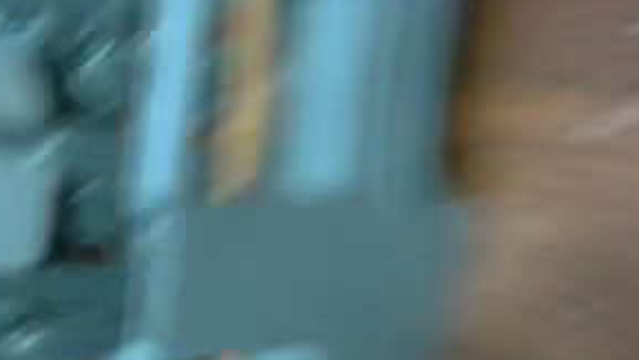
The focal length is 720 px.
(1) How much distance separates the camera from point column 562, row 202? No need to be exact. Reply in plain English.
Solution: About 19 cm from the camera.
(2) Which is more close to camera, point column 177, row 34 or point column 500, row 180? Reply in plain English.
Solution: That's point column 177, row 34.
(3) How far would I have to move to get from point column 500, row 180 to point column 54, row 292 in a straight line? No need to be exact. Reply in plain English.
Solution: I get 15 cm.
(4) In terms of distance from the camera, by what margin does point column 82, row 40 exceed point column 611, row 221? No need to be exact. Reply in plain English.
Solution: Around 12 cm, I think.
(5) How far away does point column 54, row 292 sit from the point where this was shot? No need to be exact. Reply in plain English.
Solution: Somewhere near 24 cm.
